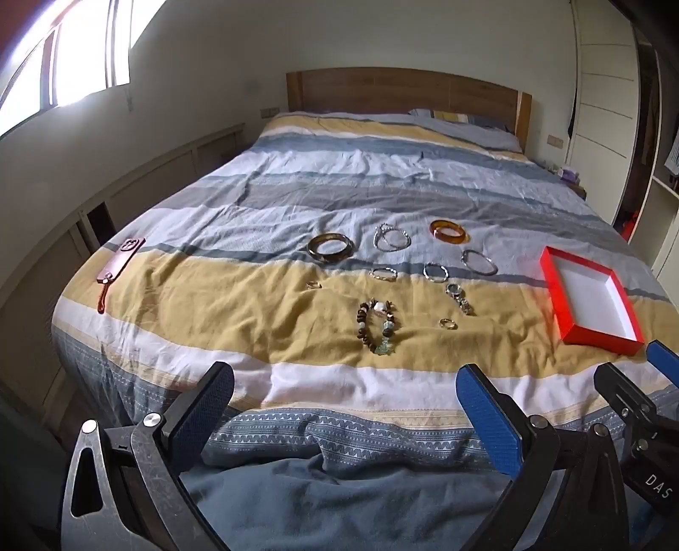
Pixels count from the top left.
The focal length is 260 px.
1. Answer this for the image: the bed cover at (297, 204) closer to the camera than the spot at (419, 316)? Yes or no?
no
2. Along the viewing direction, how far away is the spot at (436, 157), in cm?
That's 97.6cm.
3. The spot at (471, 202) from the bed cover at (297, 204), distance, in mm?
~446mm
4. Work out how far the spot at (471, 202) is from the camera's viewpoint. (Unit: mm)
It's about 611mm away.
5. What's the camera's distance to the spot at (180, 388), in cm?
Looks like 24.1cm.
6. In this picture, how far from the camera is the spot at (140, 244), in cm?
49.5cm, roughly.
